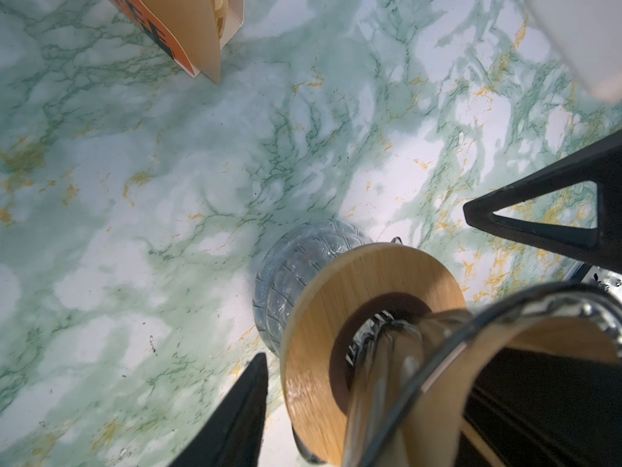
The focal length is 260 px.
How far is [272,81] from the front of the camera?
7.70 inches

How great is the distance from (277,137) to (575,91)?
1.169 ft

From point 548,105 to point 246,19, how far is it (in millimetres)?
326

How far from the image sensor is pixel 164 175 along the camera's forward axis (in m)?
0.188

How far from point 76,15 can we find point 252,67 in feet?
0.346

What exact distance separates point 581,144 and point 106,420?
0.527m

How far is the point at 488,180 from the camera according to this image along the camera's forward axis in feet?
0.850

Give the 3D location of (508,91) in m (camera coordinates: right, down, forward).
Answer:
(0.208, -0.139, 0.252)

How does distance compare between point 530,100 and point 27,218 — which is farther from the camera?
point 530,100

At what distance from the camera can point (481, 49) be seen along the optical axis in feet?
0.777

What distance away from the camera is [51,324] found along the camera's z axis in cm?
18.5

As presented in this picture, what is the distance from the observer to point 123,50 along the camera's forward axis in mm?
172

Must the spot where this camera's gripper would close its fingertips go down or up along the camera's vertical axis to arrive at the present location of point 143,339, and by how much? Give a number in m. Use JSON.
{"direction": "down", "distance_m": 0.025}

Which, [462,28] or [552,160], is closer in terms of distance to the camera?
[462,28]

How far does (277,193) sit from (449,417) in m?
0.174

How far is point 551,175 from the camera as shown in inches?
4.64

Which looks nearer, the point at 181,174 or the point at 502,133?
the point at 181,174

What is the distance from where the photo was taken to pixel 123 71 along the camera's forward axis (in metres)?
0.174

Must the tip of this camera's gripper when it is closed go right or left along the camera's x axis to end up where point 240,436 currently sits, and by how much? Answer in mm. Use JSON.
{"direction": "left", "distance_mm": 24}

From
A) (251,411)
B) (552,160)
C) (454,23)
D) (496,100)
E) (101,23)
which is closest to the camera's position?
(251,411)

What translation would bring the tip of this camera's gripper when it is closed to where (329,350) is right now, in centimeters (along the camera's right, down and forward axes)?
(0.3, 0.3, 2.0)

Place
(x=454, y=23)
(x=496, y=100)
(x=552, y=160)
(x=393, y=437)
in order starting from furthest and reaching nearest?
(x=552, y=160), (x=496, y=100), (x=454, y=23), (x=393, y=437)

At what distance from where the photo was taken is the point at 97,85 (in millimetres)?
172

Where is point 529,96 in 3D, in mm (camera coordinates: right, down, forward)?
(238, -139, 260)

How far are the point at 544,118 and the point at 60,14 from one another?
1.406 feet

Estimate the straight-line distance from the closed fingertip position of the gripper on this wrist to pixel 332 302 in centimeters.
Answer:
2.5

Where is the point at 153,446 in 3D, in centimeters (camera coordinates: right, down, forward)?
(-11.4, 14.5, 21.2)
